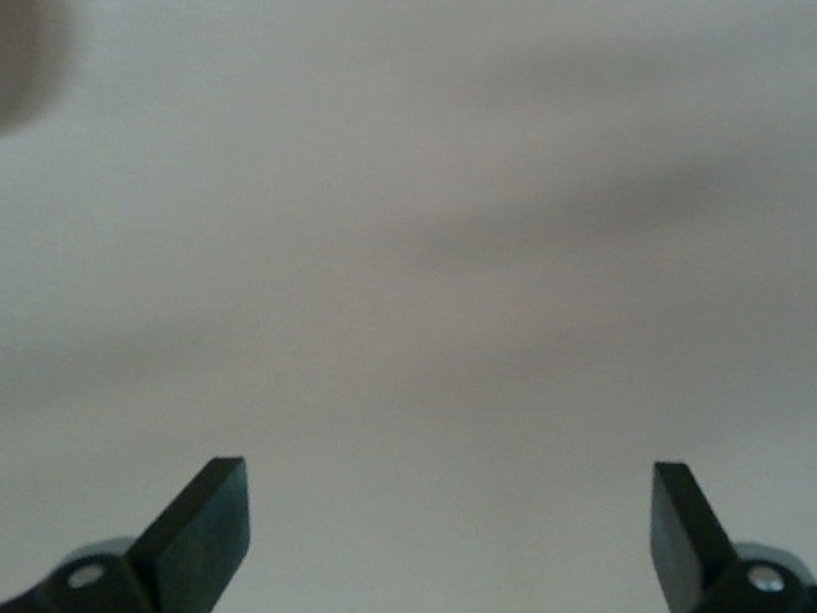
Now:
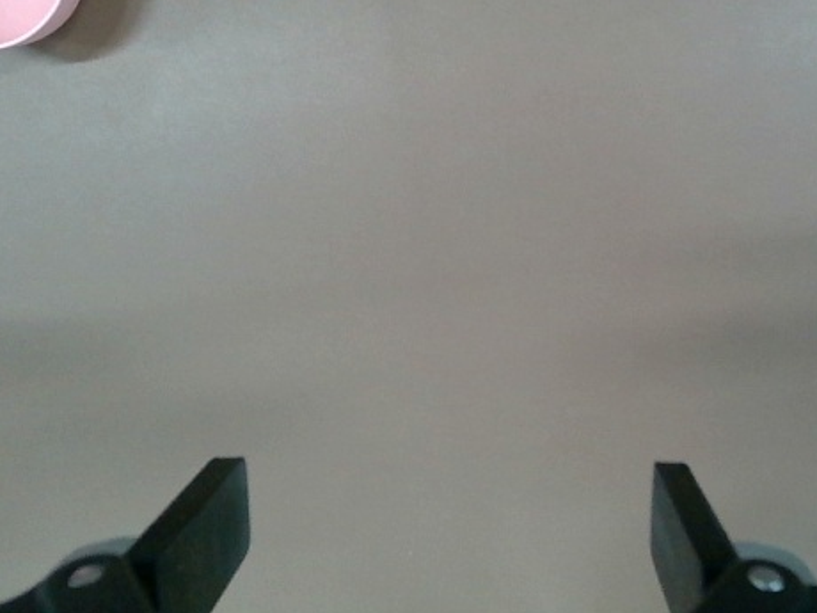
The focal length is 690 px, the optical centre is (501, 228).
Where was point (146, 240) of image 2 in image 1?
[109, 367]
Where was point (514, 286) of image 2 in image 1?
[581, 372]
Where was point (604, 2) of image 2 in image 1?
[696, 37]
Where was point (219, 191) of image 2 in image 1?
[205, 297]
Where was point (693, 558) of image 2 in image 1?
on the gripper
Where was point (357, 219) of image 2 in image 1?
[393, 316]
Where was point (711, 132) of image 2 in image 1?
[805, 185]
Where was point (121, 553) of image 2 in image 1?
on the gripper
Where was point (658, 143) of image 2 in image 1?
[748, 201]
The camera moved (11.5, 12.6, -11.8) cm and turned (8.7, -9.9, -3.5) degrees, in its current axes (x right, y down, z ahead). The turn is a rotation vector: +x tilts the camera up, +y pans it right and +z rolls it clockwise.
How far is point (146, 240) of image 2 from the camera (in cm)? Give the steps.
Same point in image 1: (109, 367)
Lens distortion: small
Without the rotation = (109, 367) rotated by (-8.7, 9.9, 3.5) degrees = (232, 444)
Shift in y = 444 − 240 = 204 px
Pixels from centre = 444 − 228 = 216 px
Depth = (focal length × move down − pixels from centre × move ahead) ÷ shift = (690 × 12.6 − 216 × (-11.8)) ÷ 204 = (8694 − (-2548.8)) ÷ 204 = 11242.8 ÷ 204 = 55.1 cm
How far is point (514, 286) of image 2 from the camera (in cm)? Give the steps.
Same point in image 1: (581, 372)
Lens distortion: small
Without the rotation = (581, 372) rotated by (-8.7, 9.9, 3.5) degrees = (699, 502)
Shift in y = 502 − 286 = 216 px
Pixels from centre = 502 − 228 = 274 px
Depth = (focal length × move down − pixels from centre × move ahead) ÷ shift = (690 × 12.6 − 274 × (-11.8)) ÷ 216 = (8694 − (-3233.2)) ÷ 216 = 11927.2 ÷ 216 = 55.2 cm
